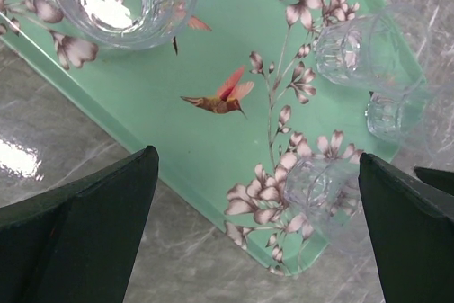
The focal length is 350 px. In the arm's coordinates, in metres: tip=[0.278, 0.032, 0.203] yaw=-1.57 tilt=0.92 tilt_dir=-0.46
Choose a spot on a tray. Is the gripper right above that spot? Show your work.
Tray: at (227, 162)
Where the gripper would land: (158, 119)
Offset right in the image ≈ 0.067 m
Offset up in the image ≈ -0.045 m
Image right, in the arm's axes = (cos(yaw), sin(yaw)) = (cos(-1.57), sin(-1.57)) = (0.001, -1.000)
Image up, in the arm's axes = (-sin(yaw), cos(yaw)) = (1.000, 0.001)
Move = offset right × image right + offset up × image up = 0.067 × (0.001, -1.000) + (-0.045) × (1.000, 0.001) = (-0.045, -0.067) m
New position = tip + move = (0.278, 0.032) + (-0.045, -0.067) = (0.233, -0.035) m
Distance to move = √((-0.045)² + (-0.067)²) = 0.081 m
Lined up (within 0.02 m)? 0.081 ≥ 0.02, so no
